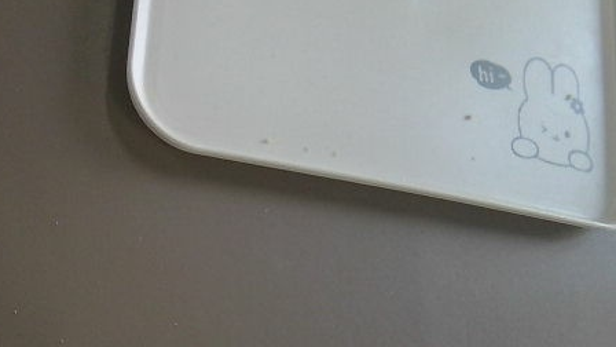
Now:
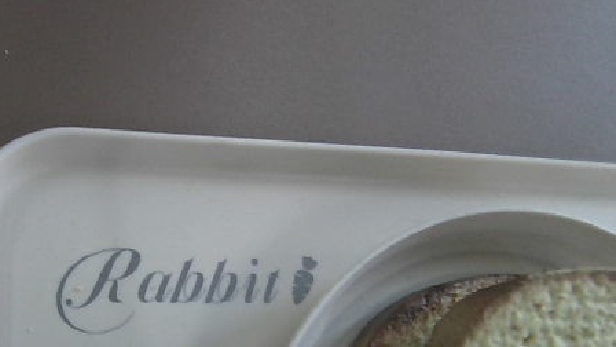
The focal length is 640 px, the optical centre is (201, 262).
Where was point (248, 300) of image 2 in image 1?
out of view
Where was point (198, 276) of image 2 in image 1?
out of view
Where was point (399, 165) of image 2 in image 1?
out of view
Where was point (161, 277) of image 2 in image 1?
out of view
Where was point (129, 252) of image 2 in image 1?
out of view
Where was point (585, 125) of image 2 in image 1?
out of view
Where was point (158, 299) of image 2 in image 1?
out of view
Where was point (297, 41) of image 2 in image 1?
out of view
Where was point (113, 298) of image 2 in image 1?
out of view
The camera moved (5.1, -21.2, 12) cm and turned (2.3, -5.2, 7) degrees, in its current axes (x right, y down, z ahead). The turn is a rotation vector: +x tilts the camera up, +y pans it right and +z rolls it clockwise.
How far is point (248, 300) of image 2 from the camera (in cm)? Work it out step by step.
In image 1: out of view, so can't triangulate
Depth by eye ≈ 21.4 cm
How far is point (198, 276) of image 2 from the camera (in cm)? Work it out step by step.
In image 1: out of view, so can't triangulate
Depth by eye ≈ 21.1 cm
